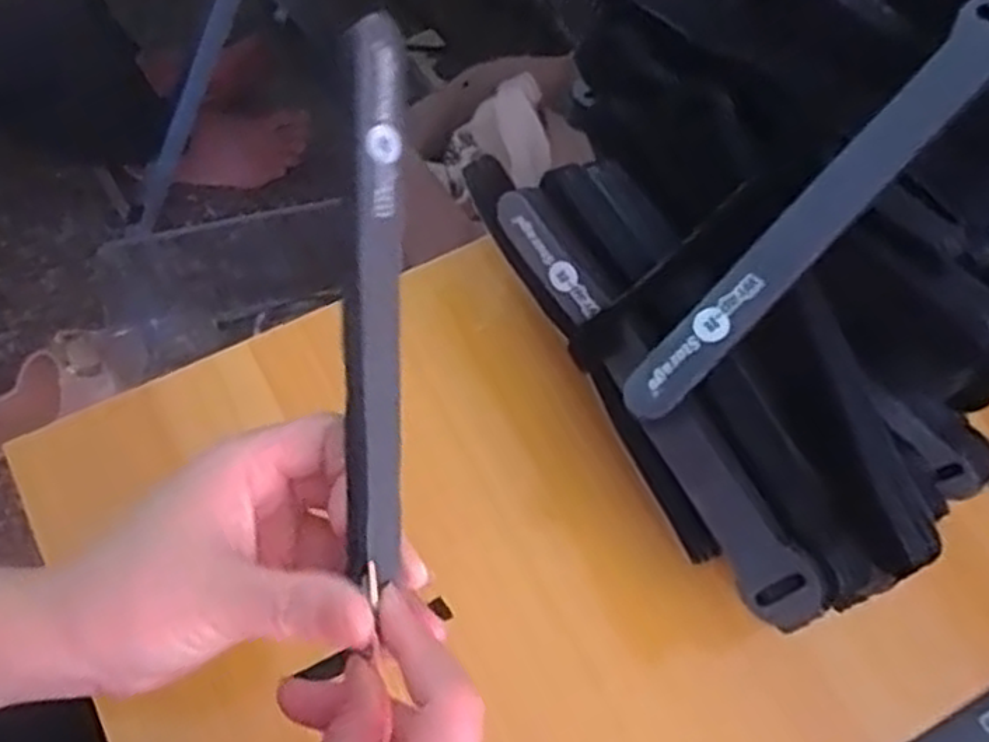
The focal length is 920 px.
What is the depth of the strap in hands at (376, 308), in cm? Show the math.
Edge pixels: (380, 10), (369, 598)
True size: about 19.3 cm
Size in pixels = sqrt((380 - 369)^2 + (598 - 10)^2) = 588 px
Depth = focal length * true size / size in pixels = 920 * 19.3 / 588 = 30.2 cm
